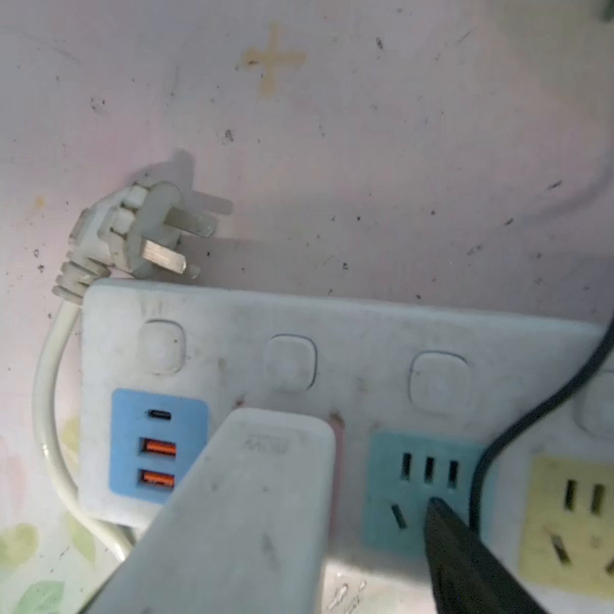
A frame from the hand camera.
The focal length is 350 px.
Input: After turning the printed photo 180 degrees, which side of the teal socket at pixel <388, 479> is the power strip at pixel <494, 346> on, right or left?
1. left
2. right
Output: 1
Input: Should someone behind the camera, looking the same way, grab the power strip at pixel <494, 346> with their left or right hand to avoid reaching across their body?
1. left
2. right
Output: 2
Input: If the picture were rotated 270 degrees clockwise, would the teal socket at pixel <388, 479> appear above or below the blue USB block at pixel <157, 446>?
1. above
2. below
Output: 1
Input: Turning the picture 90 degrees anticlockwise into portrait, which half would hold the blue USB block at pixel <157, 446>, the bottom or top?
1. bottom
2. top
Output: 1
